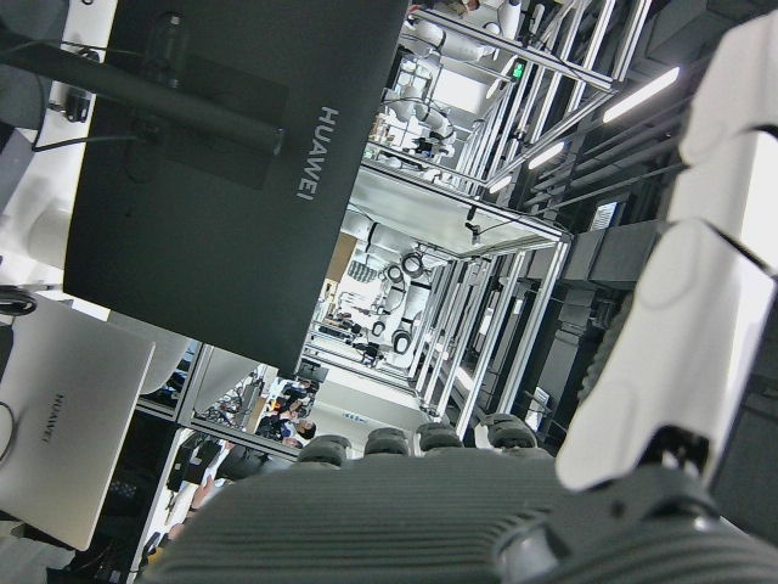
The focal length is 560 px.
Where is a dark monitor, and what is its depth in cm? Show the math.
Pixel: (203, 236)
Edge pixels: (95, 107), (350, 187)
Size in the image = √((350 - 95)² + (187 - 107)²) = 267 px
True size ≈ 31.4 cm
Depth = focal length · true size / size in the image = 560 · 31.4 / 267 = 65.9 cm
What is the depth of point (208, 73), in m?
0.637
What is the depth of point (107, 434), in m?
0.776
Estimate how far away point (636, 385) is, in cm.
7.9
